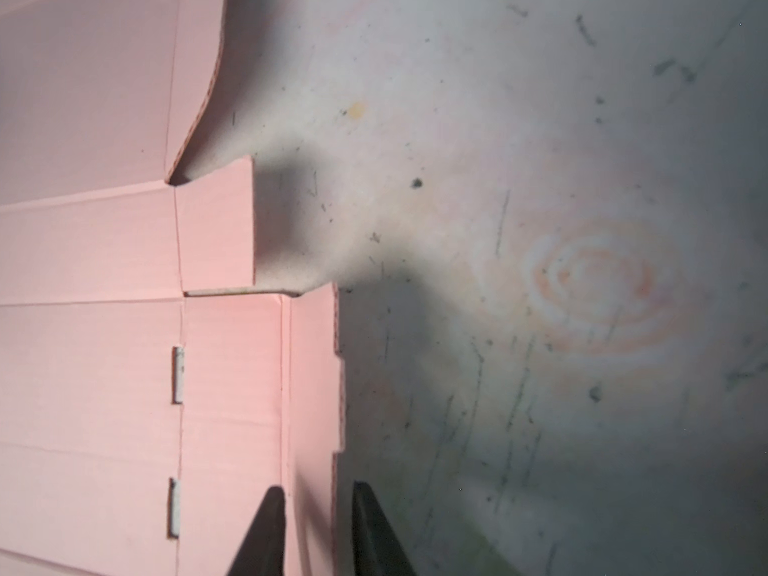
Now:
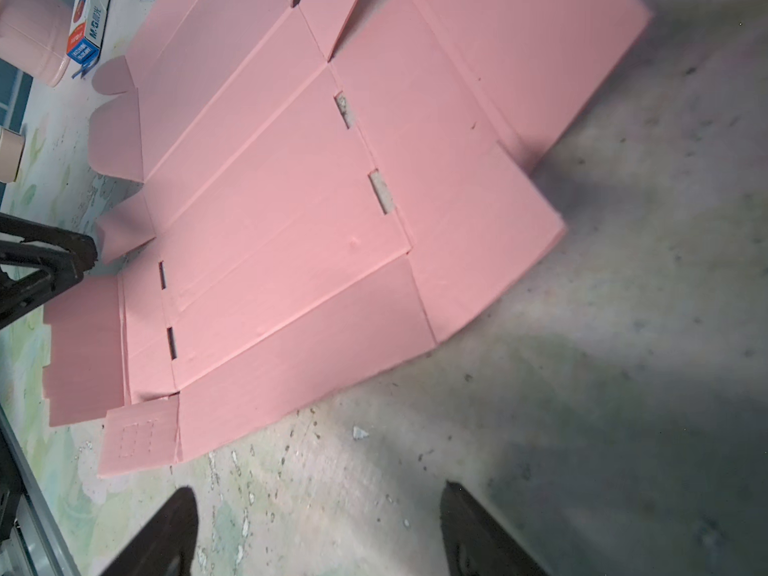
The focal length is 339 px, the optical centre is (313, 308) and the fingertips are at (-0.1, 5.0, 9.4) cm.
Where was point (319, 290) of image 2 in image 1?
[86, 557]
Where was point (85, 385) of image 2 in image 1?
out of view
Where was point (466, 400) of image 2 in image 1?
out of view
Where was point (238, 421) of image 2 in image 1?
out of view
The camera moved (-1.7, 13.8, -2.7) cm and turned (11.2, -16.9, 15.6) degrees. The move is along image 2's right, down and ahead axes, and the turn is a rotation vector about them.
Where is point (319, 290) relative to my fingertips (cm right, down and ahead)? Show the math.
Match in image 1: (86, 557)
Lens distortion: small
Corrected for the turn = (86, 557) rotated by (-11.2, 16.9, -15.6) degrees = (265, 681)
Shift in y = 681 - 290 = 391 px
Pixels from centre = 681 - 308 = 373 px
Depth = (focal length * move down - pixels from centre * move ahead) / shift = (339 * 13.8 - 373 * (-2.7)) / 391 = (4678.2 - (-1007.1)) / 391 = 5685.3 / 391 = 14.5 cm
Right of the camera = (x - centre x) * depth / focal length = (319 - 313) * 14.5 / 339 = 0.3 cm
Down from the camera = (y - centre y) * depth / focal length = (290 - 308) * 14.5 / 339 = -0.8 cm
Offset = (right, down, depth) - fingertips = (0.3, -0.8, 14.5) - (-0.1, 5.0, 9.4) = (0.4, -5.8, 5.1) cm
Between the fingers? no
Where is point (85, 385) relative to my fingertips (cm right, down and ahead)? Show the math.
Match in image 1: out of view, so can't triangulate
Depth by eye ~ 21.3 cm
Right of the camera ~ -14.3 cm
Down from the camera ~ 4.5 cm
Offset = (right, down, depth) - fingertips = (-14.3, 4.5, 21.3) - (-0.1, 5.0, 9.4) = (-14.2, -0.5, 11.9) cm
Between the fingers? no
